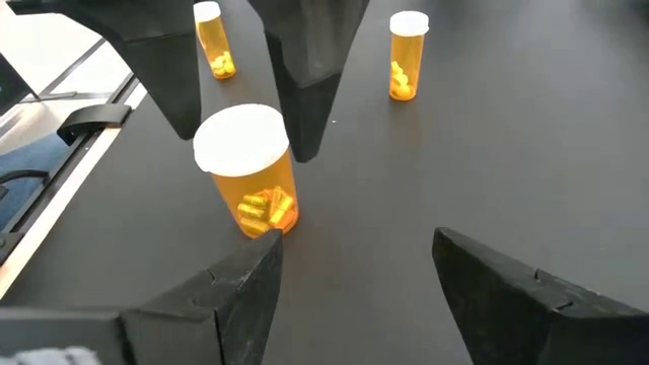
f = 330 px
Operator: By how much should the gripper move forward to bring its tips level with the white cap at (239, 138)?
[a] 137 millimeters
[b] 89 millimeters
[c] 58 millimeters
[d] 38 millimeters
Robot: c
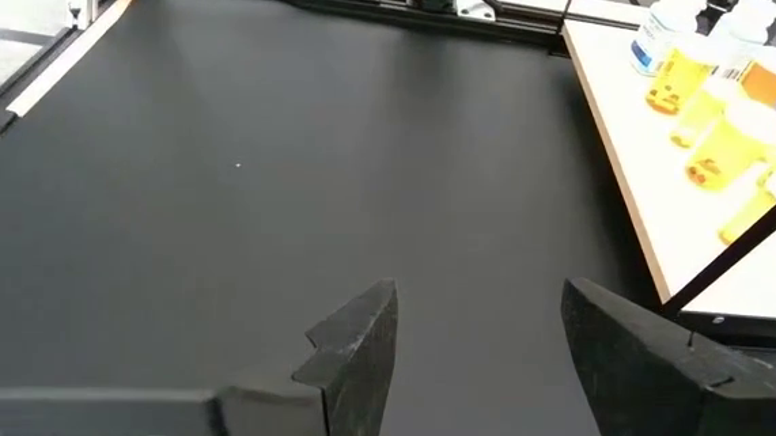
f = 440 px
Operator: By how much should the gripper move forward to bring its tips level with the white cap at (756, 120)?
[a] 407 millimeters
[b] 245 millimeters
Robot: b
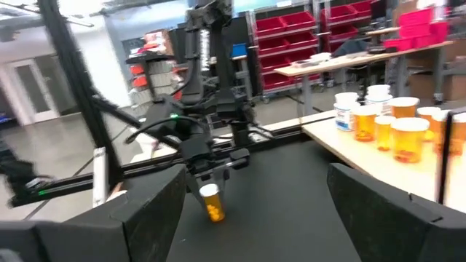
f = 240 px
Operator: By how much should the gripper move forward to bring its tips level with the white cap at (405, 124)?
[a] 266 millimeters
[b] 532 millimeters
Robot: a
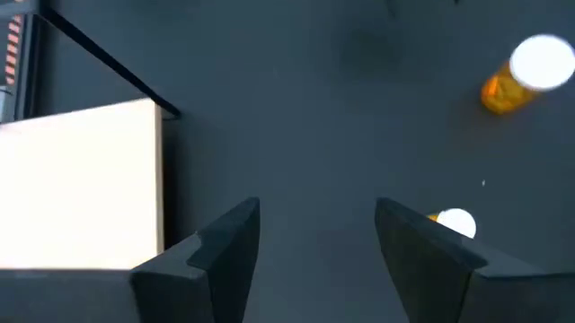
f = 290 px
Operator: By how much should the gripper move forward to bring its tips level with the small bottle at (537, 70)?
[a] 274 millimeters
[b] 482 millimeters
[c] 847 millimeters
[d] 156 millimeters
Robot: d
